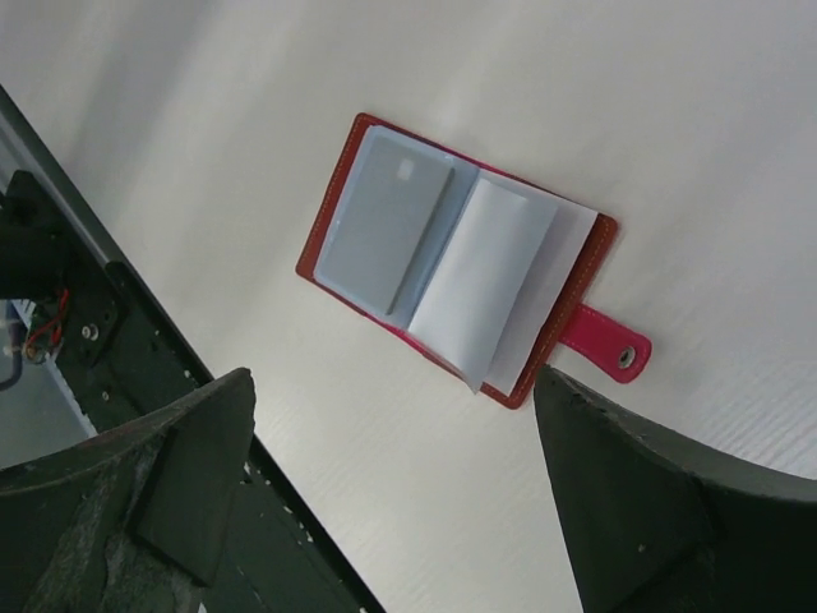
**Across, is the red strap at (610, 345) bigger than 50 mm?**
No

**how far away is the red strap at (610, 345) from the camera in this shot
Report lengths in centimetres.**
~21.4 cm

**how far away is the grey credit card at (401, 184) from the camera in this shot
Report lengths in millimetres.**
~272 mm

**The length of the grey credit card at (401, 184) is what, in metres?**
~0.091 m

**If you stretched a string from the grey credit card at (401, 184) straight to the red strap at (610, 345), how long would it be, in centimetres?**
~13.6 cm

